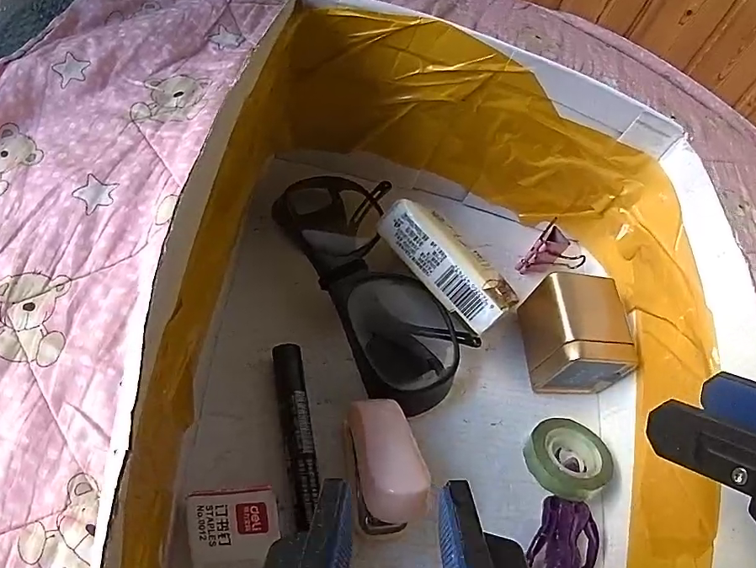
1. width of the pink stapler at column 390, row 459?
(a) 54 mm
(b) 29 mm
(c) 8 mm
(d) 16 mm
b
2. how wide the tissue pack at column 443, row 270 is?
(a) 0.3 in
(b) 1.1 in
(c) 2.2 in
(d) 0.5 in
b
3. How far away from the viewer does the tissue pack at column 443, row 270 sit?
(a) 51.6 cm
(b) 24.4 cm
b
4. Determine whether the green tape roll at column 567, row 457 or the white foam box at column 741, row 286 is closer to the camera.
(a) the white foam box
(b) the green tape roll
a
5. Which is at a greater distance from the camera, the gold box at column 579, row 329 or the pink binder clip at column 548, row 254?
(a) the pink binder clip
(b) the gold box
a
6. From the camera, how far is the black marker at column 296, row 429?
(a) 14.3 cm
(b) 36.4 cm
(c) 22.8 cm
c
